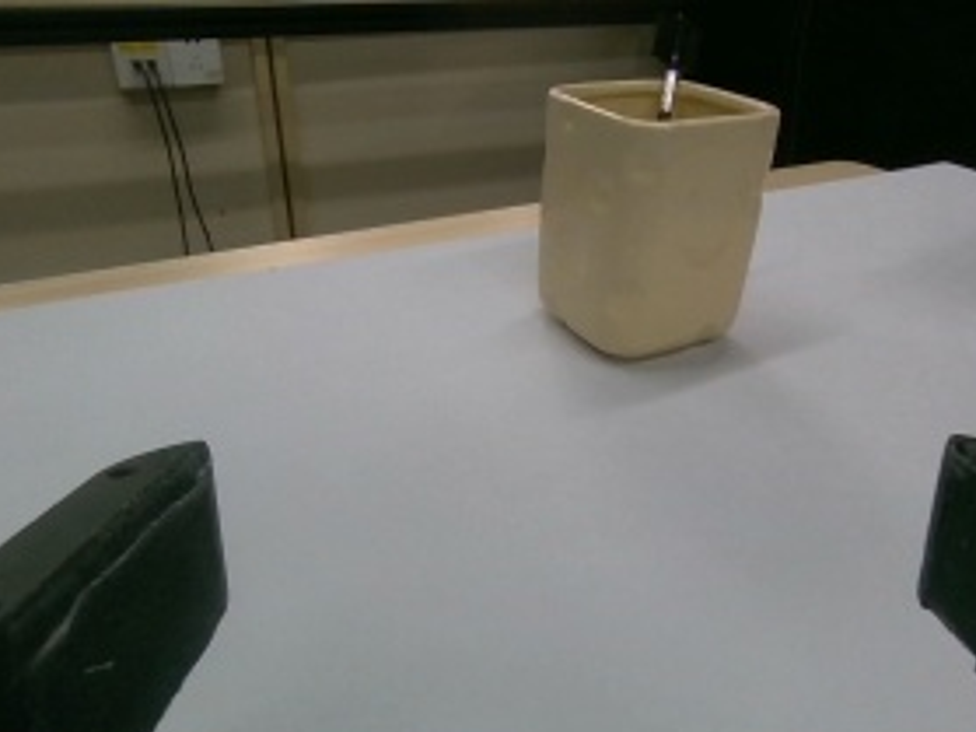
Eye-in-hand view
Query: is the cup over 7 cm wide
Return a boolean.
Result: True
Query: the depth at the cup (centimeters)? Round it.
Result: 30 cm.
